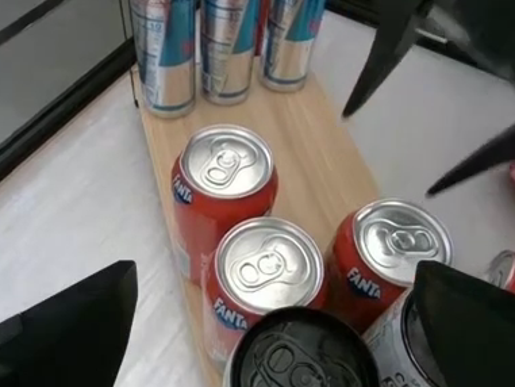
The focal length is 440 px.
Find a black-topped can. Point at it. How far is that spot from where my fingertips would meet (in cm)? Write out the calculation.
Where the fingertips would meet: at (272, 278), depth ≈ 11.0 cm
Black-topped can: at (299, 366), depth ≈ 15.8 cm
Forward = object depth - fingertip depth = 15.8 - 11.0 = 4.8 cm
Right of the fingertips ≈ 1.4 cm
Down from the fingertips ≈ 4.0 cm
Straight-line distance = √(forward² + right² + down²) = √(4.8² + 1.4² + 4.0²) = 6.4 cm
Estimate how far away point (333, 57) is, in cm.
58.0
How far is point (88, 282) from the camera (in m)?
0.091
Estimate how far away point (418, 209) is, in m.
0.241
